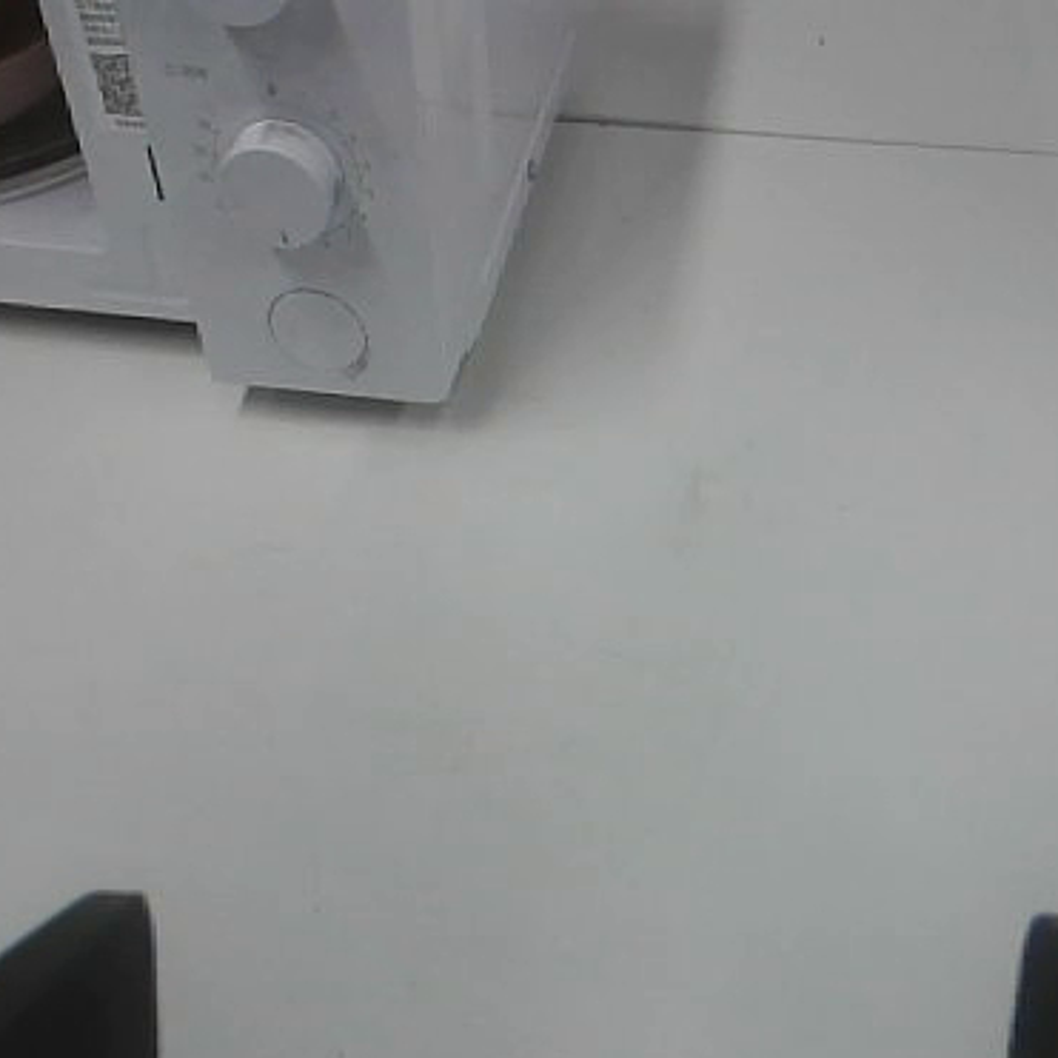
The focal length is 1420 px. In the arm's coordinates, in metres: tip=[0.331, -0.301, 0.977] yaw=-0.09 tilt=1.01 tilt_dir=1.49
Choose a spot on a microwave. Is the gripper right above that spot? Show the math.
Microwave: at (403, 201)
Where the gripper would land: below the picture
Offset right in the picture ~ -0.061 m
Offset up in the picture ~ 0.348 m
Picture right, in the arm's axes = (cos(yaw), sin(yaw)) = (cos(-0.09), sin(-0.09)) = (0.996, -0.090)
Picture up, in the arm's axes = (-sin(yaw), cos(yaw)) = (0.090, 0.996)
Move = offset right * picture right + offset up * picture up = -0.061 * (0.996, -0.090) + 0.348 * (0.090, 0.996) = (-0.029, 0.352) m
Target = tip + move = (0.331, -0.301) + (-0.029, 0.352) = (0.302, 0.051) m
Length of the move = sqrt((-0.029)**2 + 0.352**2) = 0.353 m
Lined up (within 0.02 m)? 0.353 >= 0.02, so no
